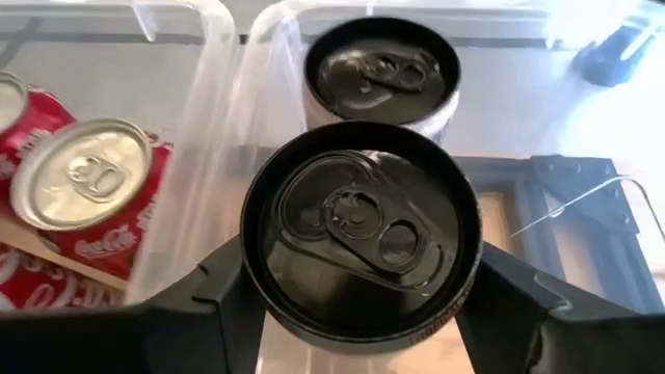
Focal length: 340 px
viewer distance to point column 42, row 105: 17.1 cm
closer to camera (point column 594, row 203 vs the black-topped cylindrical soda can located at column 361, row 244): the black-topped cylindrical soda can located at column 361, row 244
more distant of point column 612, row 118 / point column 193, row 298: point column 612, row 118
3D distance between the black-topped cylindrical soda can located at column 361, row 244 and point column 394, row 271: 1.0 cm
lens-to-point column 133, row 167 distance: 14.9 cm
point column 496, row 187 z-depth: 26.9 cm
